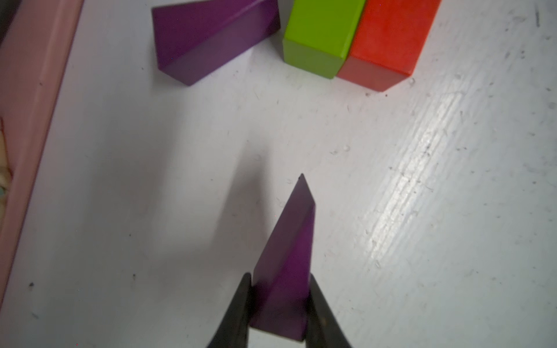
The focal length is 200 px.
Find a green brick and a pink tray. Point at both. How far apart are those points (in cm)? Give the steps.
Green brick: pixel (323, 21), depth: about 8.5 cm
Pink tray: pixel (51, 34), depth: about 12.2 cm
Offset in the image plane: about 16.2 cm
Depth offset = 12.2 - 8.5 = 3.7 cm
Straight-line distance = sqrt(offset in the image plane^2 + depth offset^2) = sqrt(16.2^2 + 3.7^2) = 16.6 cm
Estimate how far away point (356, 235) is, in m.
0.125
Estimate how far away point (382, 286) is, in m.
0.127
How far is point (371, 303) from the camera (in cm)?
13.0
